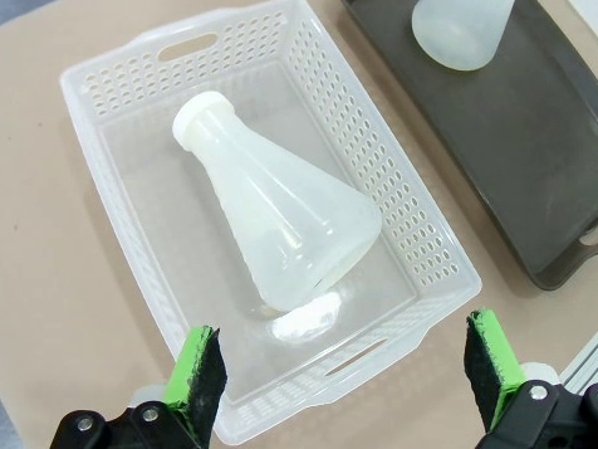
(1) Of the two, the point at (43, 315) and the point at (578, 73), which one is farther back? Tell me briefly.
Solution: The point at (578, 73), it's more distant.
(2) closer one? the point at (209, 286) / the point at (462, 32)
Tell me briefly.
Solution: Going with the point at (209, 286).
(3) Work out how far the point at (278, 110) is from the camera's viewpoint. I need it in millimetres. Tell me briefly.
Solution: It's roughly 407 millimetres from the lens.
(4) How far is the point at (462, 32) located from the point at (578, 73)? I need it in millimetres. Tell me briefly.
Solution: Just about 214 millimetres.
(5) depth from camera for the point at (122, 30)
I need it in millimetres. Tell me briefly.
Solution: It's about 403 millimetres away.
